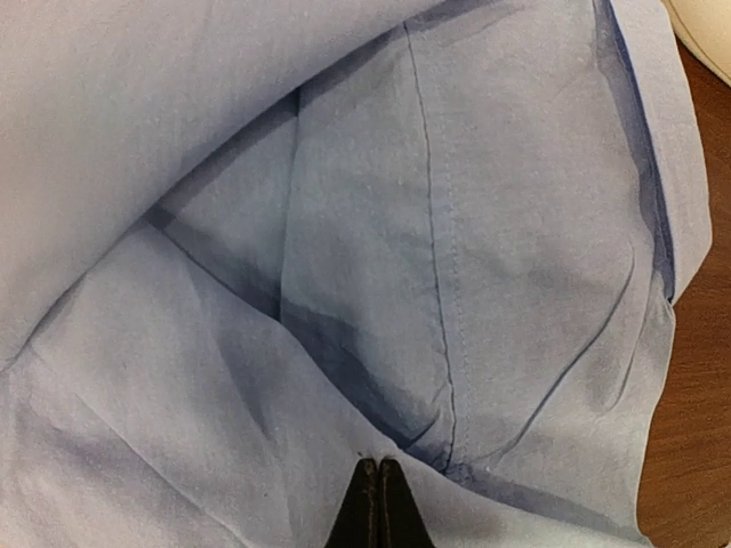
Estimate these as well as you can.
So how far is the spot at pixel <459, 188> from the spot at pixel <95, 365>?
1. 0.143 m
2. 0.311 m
1. 0.143 m
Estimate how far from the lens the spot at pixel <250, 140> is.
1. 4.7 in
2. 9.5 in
1. 4.7 in
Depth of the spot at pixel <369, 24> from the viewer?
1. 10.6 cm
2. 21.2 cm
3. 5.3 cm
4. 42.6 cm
1. 10.6 cm
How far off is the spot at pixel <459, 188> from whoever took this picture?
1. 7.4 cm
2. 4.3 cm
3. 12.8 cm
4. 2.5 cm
3. 12.8 cm
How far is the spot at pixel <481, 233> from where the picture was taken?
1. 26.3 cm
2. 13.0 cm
2. 13.0 cm
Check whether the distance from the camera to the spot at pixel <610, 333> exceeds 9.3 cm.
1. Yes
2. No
1. Yes
